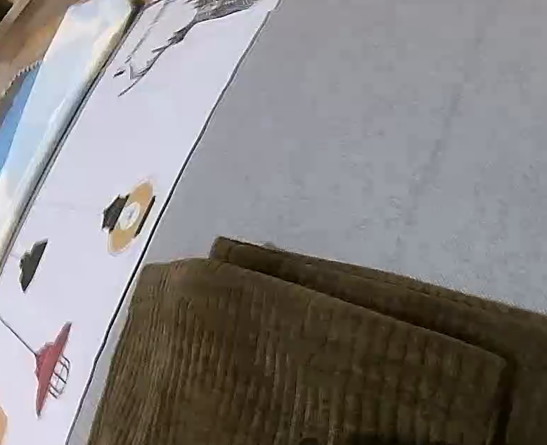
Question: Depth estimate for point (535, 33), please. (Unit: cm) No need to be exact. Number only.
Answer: 22

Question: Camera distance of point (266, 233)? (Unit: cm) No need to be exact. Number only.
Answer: 28

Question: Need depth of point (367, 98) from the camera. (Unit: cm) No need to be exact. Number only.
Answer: 28

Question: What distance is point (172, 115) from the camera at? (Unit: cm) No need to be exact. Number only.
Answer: 43

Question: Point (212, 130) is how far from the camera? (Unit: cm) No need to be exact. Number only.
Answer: 37

